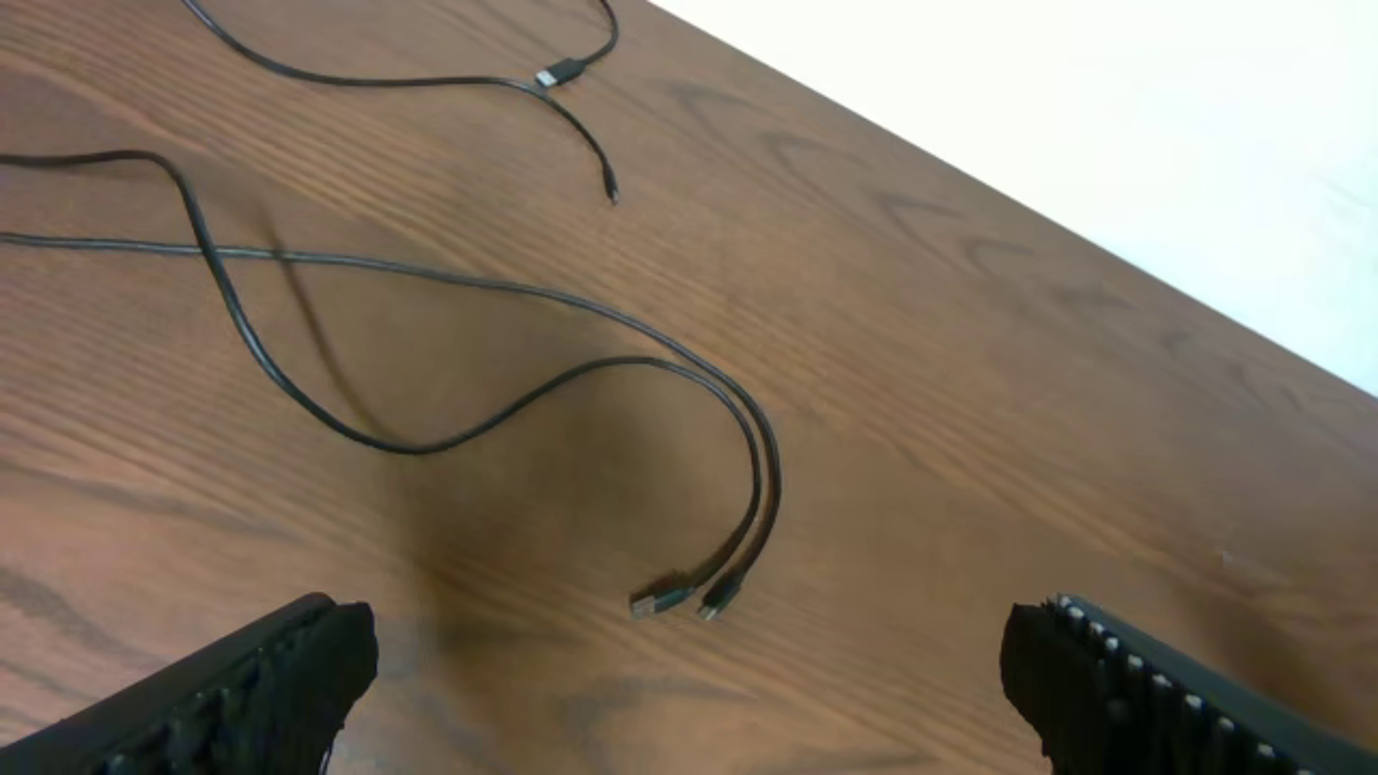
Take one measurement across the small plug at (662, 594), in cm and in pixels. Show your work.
Physical size ≈ 3.5 cm
Edges: (632, 610), (687, 582)
Size in the image = √((687 - 632)² + (610 - 582)²) = 62 px
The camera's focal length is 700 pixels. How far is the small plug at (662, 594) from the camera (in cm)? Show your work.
Depth = focal length × physical size / size in the image = 700 × 3.5 / 62 = 39.5 cm
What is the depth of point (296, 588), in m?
0.318
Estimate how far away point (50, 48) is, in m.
0.393
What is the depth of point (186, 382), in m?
0.340
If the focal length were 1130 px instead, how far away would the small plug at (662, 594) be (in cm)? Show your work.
Depth = focal length × physical size / size in the image = 1130 × 3.5 / 62 = 63.8 cm
